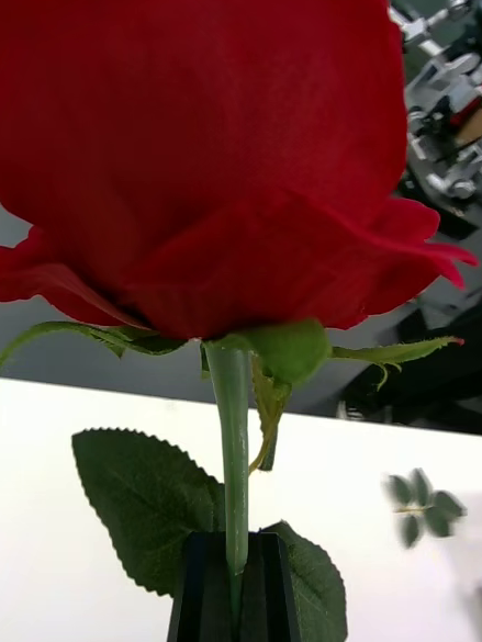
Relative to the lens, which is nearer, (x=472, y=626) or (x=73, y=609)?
(x=73, y=609)

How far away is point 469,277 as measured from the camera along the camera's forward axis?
3281 millimetres

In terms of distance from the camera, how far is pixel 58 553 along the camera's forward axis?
346 millimetres

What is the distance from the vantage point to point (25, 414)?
39.4 centimetres

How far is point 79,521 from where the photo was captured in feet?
1.205

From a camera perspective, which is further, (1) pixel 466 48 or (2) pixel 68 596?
(1) pixel 466 48

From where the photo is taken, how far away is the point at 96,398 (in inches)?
17.30

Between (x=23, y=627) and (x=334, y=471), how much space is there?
1.222 feet

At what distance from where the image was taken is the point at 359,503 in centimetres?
54.3

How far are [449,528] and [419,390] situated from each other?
0.982m

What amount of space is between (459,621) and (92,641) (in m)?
0.449

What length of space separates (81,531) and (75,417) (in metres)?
0.105

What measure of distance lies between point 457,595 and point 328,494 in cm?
22.0

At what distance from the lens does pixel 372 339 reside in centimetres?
218.7

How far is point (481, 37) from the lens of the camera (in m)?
2.081

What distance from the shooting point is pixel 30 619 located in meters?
0.313

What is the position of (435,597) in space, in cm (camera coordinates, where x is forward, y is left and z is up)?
(52.0, -24.0, -34.2)

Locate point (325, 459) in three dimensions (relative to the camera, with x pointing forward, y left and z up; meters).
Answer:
(0.555, -0.110, -0.180)

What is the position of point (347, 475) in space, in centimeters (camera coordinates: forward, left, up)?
(55.9, -13.9, -20.3)

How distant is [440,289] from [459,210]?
43.83 inches

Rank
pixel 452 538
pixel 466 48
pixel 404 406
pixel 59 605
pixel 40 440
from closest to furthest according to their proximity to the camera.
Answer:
pixel 59 605
pixel 40 440
pixel 452 538
pixel 404 406
pixel 466 48

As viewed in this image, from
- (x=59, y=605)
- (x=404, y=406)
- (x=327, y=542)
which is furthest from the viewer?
(x=404, y=406)

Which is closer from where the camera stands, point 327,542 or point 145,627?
point 145,627
